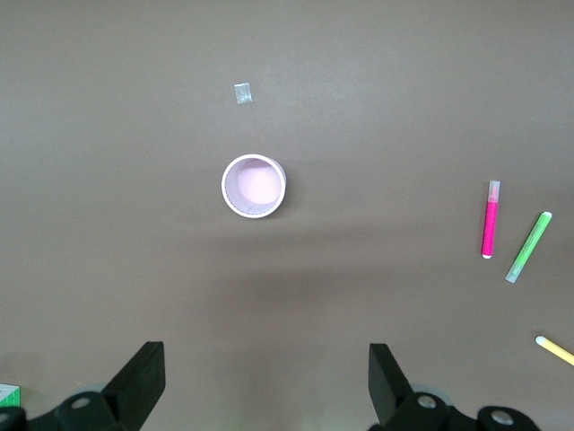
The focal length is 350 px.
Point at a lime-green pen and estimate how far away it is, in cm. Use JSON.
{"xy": [528, 246], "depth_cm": 57.6}
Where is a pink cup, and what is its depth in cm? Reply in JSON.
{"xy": [254, 186], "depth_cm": 58.7}
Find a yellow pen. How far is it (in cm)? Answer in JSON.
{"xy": [553, 348], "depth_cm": 61.2}
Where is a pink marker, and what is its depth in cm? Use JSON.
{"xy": [490, 219], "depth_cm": 57.5}
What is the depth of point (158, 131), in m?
0.58
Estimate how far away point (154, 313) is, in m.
0.65
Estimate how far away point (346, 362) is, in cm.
64.7
